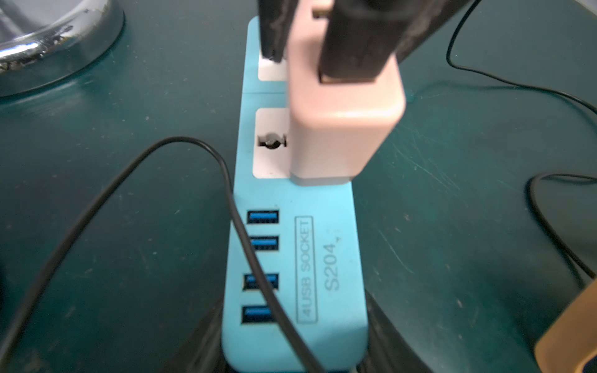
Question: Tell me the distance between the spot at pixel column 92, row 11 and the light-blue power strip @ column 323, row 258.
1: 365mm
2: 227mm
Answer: 2

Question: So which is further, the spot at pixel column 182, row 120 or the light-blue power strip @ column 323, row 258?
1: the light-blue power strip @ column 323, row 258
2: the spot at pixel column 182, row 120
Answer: 2

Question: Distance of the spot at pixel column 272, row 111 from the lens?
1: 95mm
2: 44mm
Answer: 1

